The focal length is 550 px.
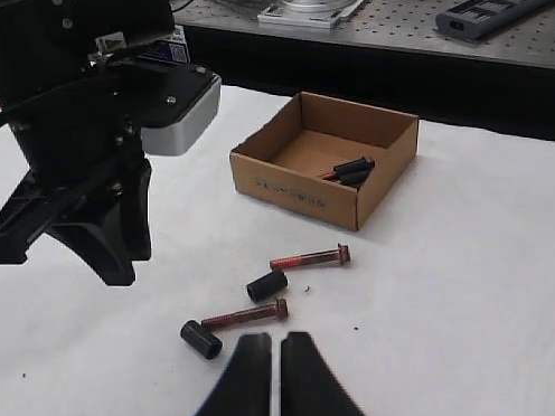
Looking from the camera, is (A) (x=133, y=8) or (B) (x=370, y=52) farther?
(B) (x=370, y=52)

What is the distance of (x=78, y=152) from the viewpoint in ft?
0.954

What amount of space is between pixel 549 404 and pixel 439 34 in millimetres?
501

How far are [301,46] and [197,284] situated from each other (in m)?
0.416

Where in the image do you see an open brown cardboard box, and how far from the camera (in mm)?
(294,191), 548 mm

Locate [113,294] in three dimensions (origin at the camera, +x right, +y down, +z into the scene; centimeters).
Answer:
(-15.1, 8.0, 50.5)

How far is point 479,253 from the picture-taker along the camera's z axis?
0.501 metres

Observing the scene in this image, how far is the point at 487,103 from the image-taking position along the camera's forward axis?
2.267 ft

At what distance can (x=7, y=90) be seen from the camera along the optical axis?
27.0cm

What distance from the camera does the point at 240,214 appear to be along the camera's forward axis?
1.882ft

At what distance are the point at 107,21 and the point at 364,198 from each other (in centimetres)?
30.6

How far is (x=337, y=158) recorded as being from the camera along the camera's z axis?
63.2 cm

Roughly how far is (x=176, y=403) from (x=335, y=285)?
0.166 metres

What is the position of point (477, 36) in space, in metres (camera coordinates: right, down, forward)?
(0.251, -0.216, 0.696)

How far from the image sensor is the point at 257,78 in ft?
2.775

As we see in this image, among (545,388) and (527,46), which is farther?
(527,46)

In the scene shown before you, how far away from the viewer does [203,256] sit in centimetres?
53.2
